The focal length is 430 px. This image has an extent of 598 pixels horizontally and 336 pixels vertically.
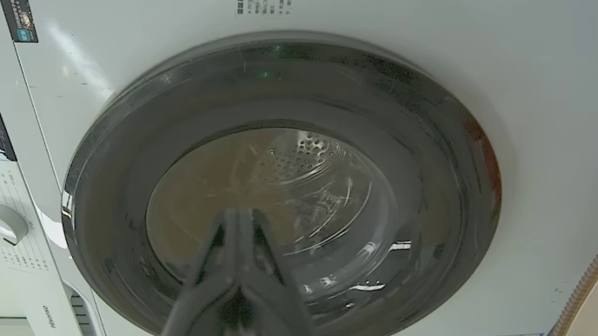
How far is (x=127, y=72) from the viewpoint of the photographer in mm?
392

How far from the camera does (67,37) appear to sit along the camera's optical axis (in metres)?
0.37

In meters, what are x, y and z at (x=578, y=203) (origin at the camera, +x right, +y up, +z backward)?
(0.331, -0.044, -0.561)

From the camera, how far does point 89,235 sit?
1.487 ft

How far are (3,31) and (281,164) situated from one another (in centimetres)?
31.7

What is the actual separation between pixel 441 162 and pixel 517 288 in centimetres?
31.0

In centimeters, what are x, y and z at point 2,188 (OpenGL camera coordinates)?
(-35.1, -2.3, -46.2)

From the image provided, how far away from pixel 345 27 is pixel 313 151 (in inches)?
6.35

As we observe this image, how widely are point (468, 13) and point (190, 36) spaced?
0.24 metres

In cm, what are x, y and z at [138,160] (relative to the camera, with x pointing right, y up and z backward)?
(-16.1, 0.9, -41.5)

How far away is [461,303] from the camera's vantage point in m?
0.65

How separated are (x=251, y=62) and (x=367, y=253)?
33.7 centimetres

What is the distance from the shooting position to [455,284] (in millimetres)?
572

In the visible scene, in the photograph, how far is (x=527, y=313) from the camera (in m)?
0.69

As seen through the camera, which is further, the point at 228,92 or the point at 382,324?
the point at 382,324

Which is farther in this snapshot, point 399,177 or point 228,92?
point 399,177

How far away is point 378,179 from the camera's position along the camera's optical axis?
0.52m

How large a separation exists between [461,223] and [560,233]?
0.563ft

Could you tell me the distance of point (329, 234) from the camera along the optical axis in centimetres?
61.1

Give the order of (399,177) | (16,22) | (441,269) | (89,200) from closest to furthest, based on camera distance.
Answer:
(16,22)
(89,200)
(399,177)
(441,269)

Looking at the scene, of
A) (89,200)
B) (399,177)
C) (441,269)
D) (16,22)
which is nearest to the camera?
(16,22)

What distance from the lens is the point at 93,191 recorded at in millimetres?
418

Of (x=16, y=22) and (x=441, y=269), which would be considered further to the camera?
(x=441, y=269)
